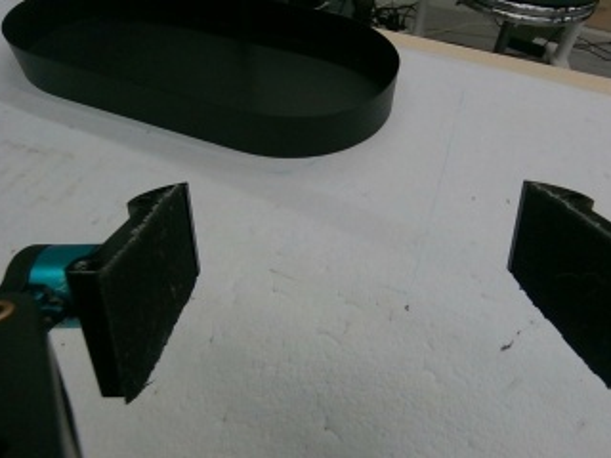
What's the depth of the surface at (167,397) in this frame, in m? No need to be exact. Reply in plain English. Relative to the camera, the surface at (167,397) sits at a depth of 0.16 meters.
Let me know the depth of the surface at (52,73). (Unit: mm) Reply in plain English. Relative to the camera, the surface at (52,73) sits at a depth of 277 millimeters.
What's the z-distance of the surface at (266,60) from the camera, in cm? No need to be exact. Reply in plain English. The surface at (266,60) sits 34 centimeters from the camera.
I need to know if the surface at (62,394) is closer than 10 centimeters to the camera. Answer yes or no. Yes
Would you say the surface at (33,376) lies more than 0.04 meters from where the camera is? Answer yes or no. Yes
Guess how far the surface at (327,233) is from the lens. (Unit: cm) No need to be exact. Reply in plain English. The surface at (327,233) lies at roughly 21 centimeters from the camera.
